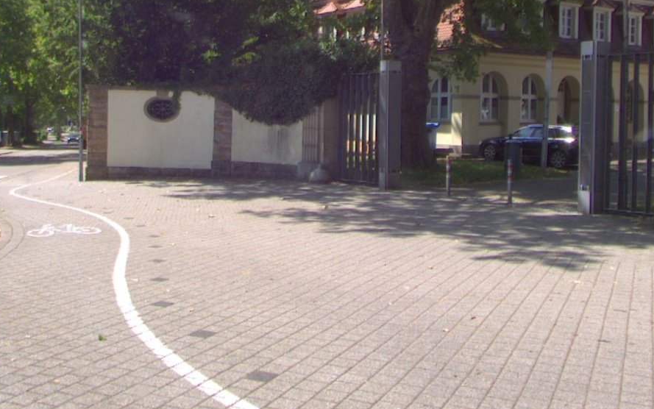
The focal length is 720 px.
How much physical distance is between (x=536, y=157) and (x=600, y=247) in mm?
16650

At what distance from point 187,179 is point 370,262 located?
546 inches

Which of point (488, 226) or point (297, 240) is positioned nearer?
point (297, 240)

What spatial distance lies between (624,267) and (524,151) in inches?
545

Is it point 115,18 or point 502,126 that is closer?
point 115,18

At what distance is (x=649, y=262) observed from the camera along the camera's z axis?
8710 millimetres

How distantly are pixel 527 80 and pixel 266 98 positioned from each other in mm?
15354

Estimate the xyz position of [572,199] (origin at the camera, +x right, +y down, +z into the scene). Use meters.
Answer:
(5.28, -0.13, 16.41)

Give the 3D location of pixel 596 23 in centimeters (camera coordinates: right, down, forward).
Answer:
(1226, -803, 3394)

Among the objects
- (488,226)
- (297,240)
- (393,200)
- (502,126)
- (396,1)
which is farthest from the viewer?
(502,126)

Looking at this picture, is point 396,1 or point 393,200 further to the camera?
point 396,1

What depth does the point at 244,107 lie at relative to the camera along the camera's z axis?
68.8 feet

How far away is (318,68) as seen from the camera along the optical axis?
18.8m

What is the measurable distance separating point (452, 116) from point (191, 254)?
2210cm

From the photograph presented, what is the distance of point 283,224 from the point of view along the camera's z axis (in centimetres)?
1155

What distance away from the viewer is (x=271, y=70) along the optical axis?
65.8ft

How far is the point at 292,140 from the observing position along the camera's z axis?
2016cm

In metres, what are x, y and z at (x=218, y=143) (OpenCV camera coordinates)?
(-3.27, -1.77, 21.37)

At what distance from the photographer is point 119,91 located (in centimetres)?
2133

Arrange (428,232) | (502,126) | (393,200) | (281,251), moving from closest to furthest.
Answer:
1. (281,251)
2. (428,232)
3. (393,200)
4. (502,126)

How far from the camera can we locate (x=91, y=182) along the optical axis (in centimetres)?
2034

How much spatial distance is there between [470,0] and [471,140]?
6.37m

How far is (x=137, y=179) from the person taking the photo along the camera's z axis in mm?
21135
